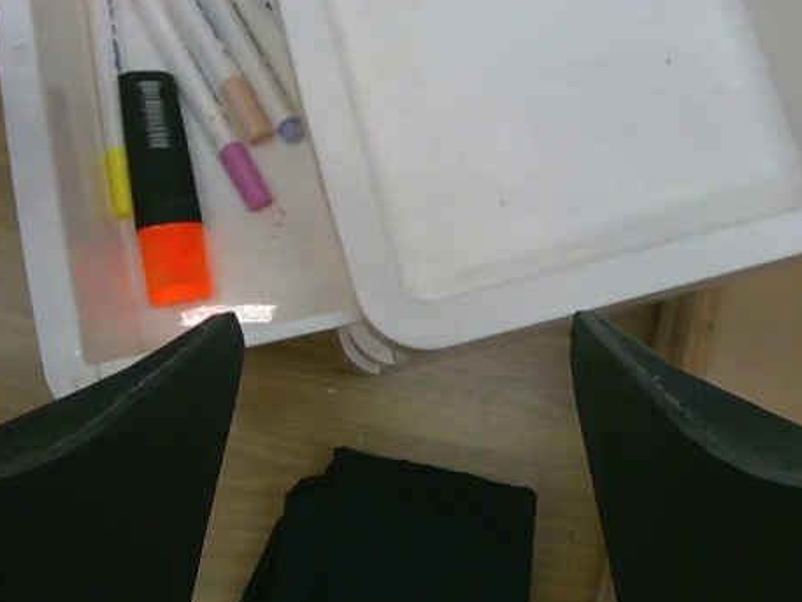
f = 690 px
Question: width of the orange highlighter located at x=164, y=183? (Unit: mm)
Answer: The breadth of the orange highlighter located at x=164, y=183 is about 25 mm.

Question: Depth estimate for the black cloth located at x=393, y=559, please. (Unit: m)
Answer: Looking through the camera, the black cloth located at x=393, y=559 is about 0.382 m away.

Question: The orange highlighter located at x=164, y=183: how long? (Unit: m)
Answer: The estimate for the length of the orange highlighter located at x=164, y=183 is 0.105 m.

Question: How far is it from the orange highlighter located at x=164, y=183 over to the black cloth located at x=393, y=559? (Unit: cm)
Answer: The distance separating the orange highlighter located at x=164, y=183 and the black cloth located at x=393, y=559 is roughly 23.9 cm.

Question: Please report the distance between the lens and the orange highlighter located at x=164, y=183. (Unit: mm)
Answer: Relative to the camera, the orange highlighter located at x=164, y=183 sits at a depth of 294 mm.

